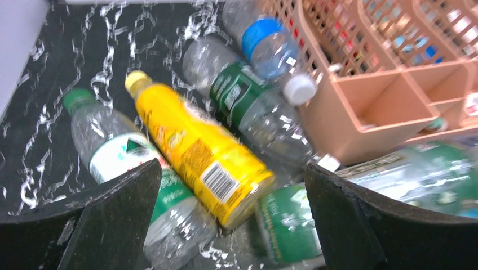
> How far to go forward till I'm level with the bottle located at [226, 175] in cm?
2.7 cm along the approach axis.
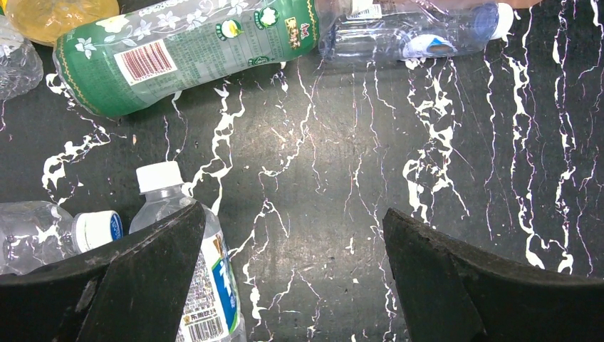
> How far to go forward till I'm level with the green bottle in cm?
10.5 cm along the approach axis.
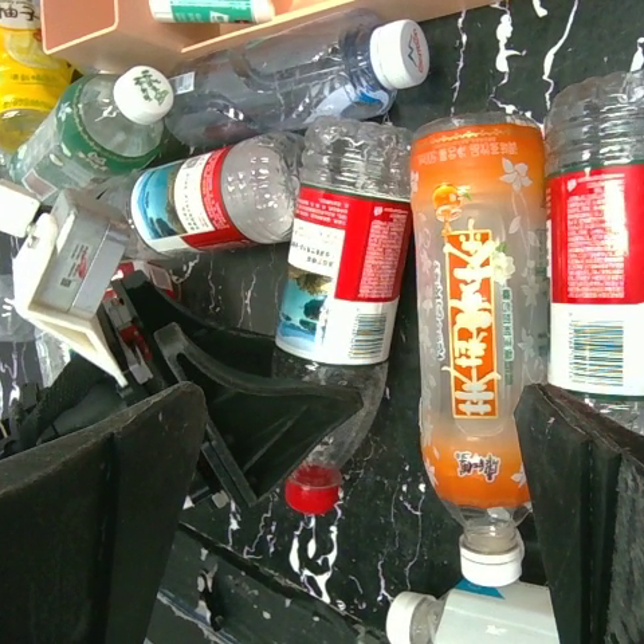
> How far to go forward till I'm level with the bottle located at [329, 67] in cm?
21.7 cm along the approach axis.
